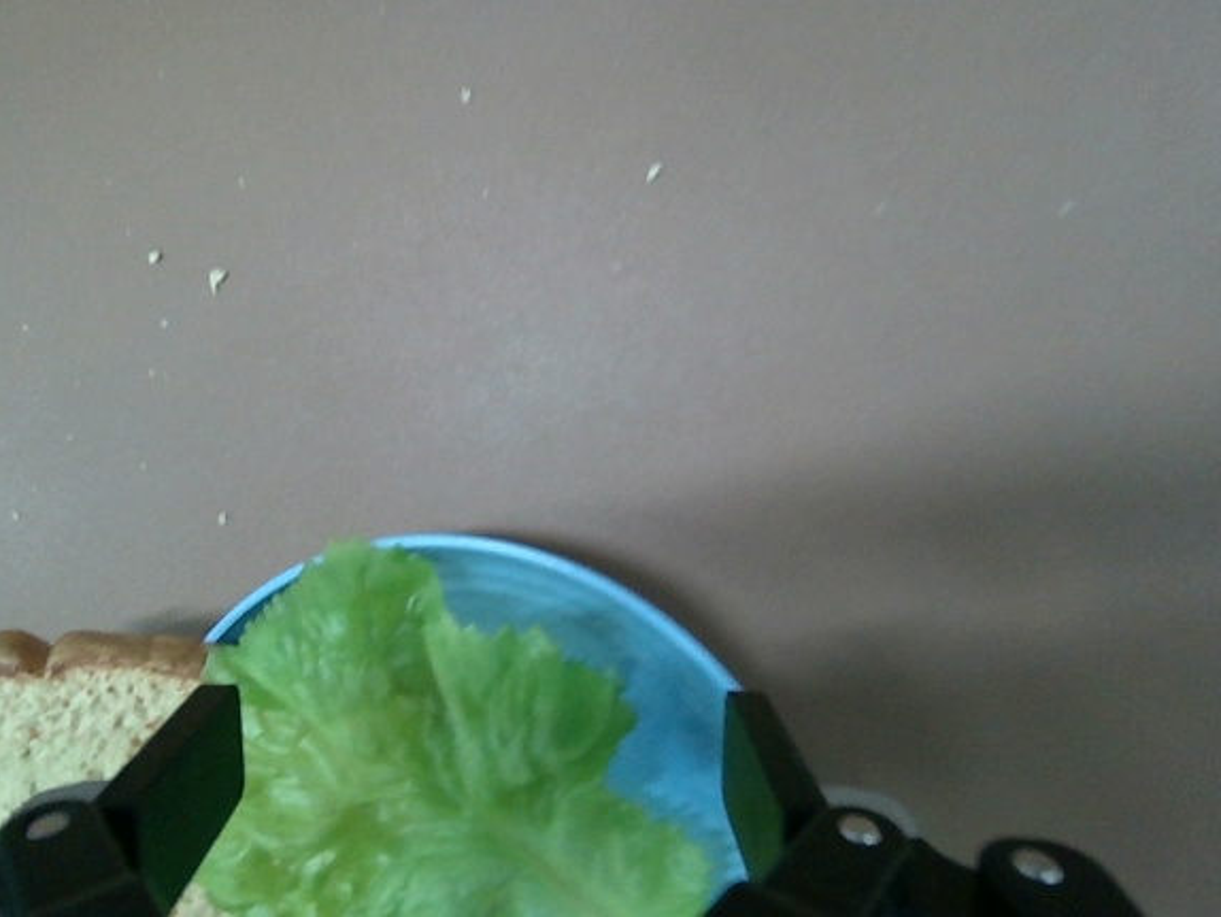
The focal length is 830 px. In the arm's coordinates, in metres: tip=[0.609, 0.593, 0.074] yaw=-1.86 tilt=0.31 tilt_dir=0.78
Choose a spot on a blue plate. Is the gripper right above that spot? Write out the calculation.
Blue plate: pixel (500, 581)
Going straight down, the gripper lands at: (546, 654)
Error right in the picture: about -0.017 m
Error up in the picture: about 0.015 m
Picture right, in the arm's axes = (cos(yaw), sin(yaw)) = (cos(-1.86), sin(-1.86)) = (-0.285, -0.958)
Picture up, in the arm's axes = (-sin(yaw), cos(yaw)) = (0.958, -0.285)
Move = error right * picture right + error up * picture up = -0.017 * (-0.285, -0.958) + 0.015 * (0.958, -0.285) = (0.019, 0.012) m
New position = tip + move = (0.609, 0.593) + (0.019, 0.012) = (0.628, 0.605) m
Distance to move = sqrt(0.019^2 + 0.012^2) = 0.022 m
Lined up (within 0.02 m)? 0.022 >= 0.02, so no
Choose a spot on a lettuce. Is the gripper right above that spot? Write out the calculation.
Lettuce: pixel (428, 756)
Going straight down, the gripper lands at: (546, 654)
Error right in the picture: about -0.029 m
Error up in the picture: about -0.024 m
Picture right, in the arm's axes = (cos(yaw), sin(yaw)) = (cos(-1.86), sin(-1.86)) = (-0.285, -0.958)
Picture up, in the arm's axes = (-sin(yaw), cos(yaw)) = (0.958, -0.285)
Move = error right * picture right + error up * picture up = -0.029 * (-0.285, -0.958) + (-0.024) * (0.958, -0.285) = (-0.015, 0.035) m
New position = tip + move = (0.609, 0.593) + (-0.015, 0.035) = (0.594, 0.628) m
Distance to move = sqrt((-0.015)^2 + 0.035^2) = 0.038 m
Lined up (within 0.02 m)? 0.038 >= 0.02, so no
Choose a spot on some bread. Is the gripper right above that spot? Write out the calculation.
Bread: pixel (22, 715)
Going straight down, the gripper lands at: (546, 654)
Error right in the picture: about -0.136 m
Error up in the picture: about -0.017 m
Picture right, in the arm's axes = (cos(yaw), sin(yaw)) = (cos(-1.86), sin(-1.86)) = (-0.285, -0.958)
Picture up, in the arm's axes = (-sin(yaw), cos(yaw)) = (0.958, -0.285)
Move = error right * picture right + error up * picture up = -0.136 * (-0.285, -0.958) + (-0.017) * (0.958, -0.285) = (0.022, 0.135) m
New position = tip + move = (0.609, 0.593) + (0.022, 0.135) = (0.631, 0.728) m
Distance to move = sqrt(0.022^2 + 0.135^2) = 0.137 m
Lined up (within 0.02 m)? 0.137 >= 0.02, so no
